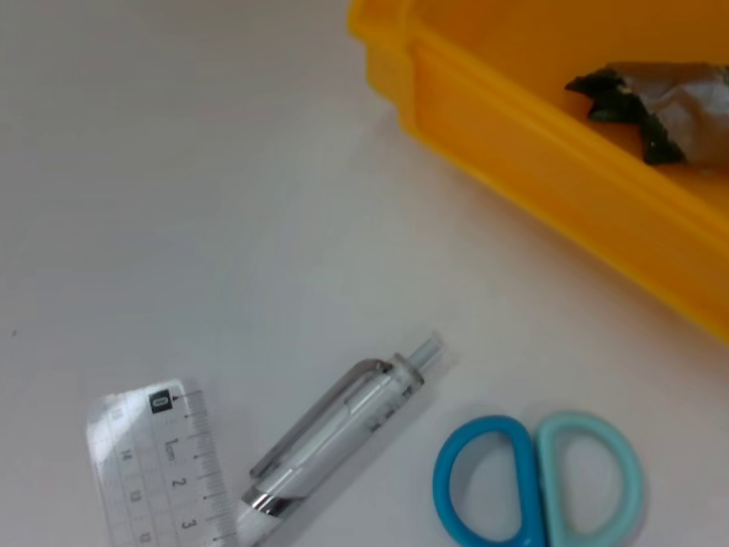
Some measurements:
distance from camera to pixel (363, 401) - 191 mm
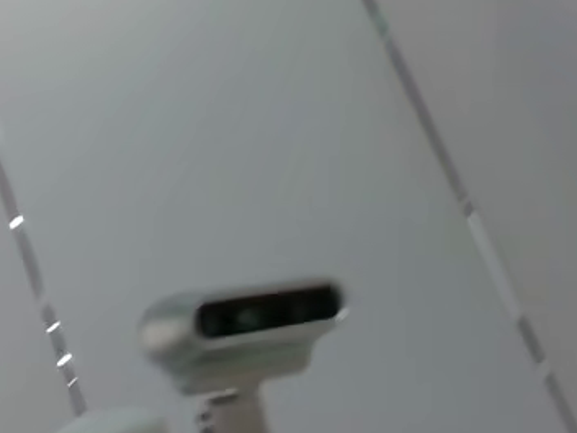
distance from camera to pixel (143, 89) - 925 mm
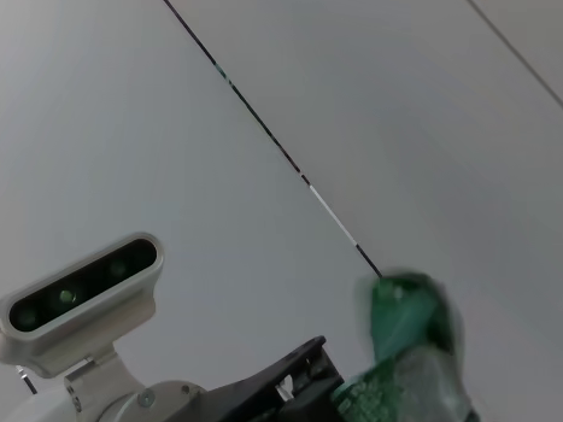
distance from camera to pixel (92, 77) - 896 mm
